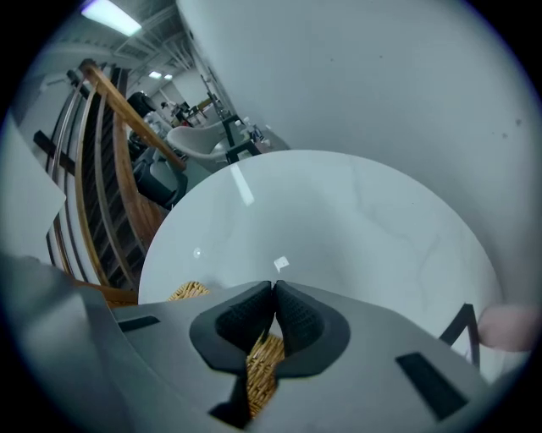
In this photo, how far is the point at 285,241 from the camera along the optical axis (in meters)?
0.150

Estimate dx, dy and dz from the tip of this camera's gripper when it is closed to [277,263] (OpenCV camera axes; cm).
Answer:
(1.1, -0.2, 3.6)

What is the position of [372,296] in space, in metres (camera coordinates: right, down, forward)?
(0.100, 0.078, 0.100)

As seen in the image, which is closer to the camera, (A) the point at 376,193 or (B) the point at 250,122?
(A) the point at 376,193

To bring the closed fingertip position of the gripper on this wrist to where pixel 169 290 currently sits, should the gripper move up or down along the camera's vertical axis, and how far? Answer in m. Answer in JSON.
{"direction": "down", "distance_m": 0.069}

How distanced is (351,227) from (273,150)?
742mm

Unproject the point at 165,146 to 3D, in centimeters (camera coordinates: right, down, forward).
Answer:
(-172.0, -115.7, 153.2)

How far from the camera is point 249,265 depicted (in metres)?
0.151

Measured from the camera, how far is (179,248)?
19.8cm

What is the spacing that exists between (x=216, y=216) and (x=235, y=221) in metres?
0.042

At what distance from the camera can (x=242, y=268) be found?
15.2 cm

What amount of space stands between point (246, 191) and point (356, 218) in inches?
6.32

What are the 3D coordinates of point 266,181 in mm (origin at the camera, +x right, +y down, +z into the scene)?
(-12, -59, 196)

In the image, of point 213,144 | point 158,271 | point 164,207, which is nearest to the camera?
point 158,271

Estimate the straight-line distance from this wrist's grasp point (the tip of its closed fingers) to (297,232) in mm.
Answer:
67

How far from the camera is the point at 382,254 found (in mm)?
112

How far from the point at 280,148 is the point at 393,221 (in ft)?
2.517

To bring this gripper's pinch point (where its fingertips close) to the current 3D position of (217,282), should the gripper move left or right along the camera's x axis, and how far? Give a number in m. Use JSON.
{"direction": "left", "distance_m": 0.068}

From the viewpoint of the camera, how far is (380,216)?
0.127 metres

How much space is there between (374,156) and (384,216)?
0.669 ft

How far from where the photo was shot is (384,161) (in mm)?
215

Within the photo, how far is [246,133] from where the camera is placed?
75.0cm

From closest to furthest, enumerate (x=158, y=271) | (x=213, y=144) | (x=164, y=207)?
(x=158, y=271)
(x=213, y=144)
(x=164, y=207)

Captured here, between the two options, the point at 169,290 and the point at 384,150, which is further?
the point at 384,150

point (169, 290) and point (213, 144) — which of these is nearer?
point (169, 290)

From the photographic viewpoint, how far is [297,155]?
0.200 meters

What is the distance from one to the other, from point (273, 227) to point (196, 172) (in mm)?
2215
